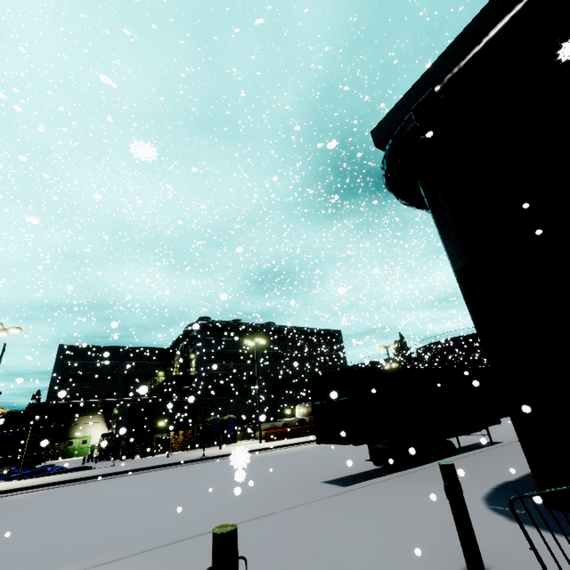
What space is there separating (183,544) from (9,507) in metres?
12.3

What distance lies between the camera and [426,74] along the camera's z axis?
8.23m

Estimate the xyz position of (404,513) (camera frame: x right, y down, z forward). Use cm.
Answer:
(240, 457, 571)

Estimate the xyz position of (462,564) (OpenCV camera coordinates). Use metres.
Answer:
(2.33, 3.65, 3.73)

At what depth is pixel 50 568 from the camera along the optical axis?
5.62m

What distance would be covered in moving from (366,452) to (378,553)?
13436 millimetres

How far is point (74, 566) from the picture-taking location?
15.8ft

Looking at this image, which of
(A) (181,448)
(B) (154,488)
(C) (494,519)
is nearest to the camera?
(C) (494,519)

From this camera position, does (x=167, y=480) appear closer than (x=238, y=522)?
No

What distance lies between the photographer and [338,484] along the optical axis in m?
9.66

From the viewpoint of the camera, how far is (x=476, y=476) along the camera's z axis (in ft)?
25.5

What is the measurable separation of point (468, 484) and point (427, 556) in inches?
166

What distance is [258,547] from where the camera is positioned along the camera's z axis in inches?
192

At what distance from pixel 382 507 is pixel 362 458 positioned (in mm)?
9343

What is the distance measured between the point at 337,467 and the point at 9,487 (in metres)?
17.7

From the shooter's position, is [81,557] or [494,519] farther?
[81,557]

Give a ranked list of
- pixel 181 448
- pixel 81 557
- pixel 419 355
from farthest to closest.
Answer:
pixel 419 355
pixel 181 448
pixel 81 557

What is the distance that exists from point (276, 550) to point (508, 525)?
12.7 feet

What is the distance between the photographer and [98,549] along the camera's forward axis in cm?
629

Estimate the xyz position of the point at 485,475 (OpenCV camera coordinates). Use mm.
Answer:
(5541, 5246, 7863)

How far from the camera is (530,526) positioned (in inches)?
179

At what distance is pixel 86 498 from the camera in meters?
11.9

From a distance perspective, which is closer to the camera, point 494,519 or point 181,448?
point 494,519
